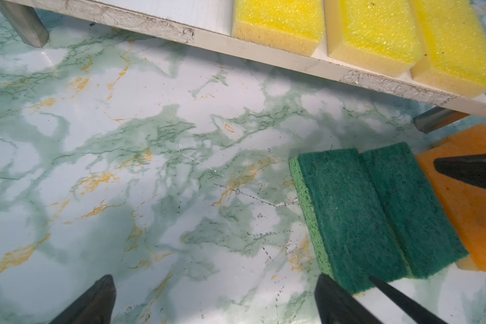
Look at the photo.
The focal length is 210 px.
Which way across the photo must the yellow sponge seen at x=282, y=23 be dragged so that it reaches the orange sponge seen at x=451, y=190? Answer right or left.
=> right
Quick one: in the image, is the orange sponge seen at x=451, y=190 down or up from the yellow sponge seen at x=282, y=23?
=> down
Find the yellow sponge seen at x=282, y=23 in the image. Is the green sponge seen at x=431, y=244 to the right or left of it?
=> right
Toward the orange sponge seen at x=451, y=190 in the image: is the green sponge seen at x=431, y=244 moved up or down?
=> up
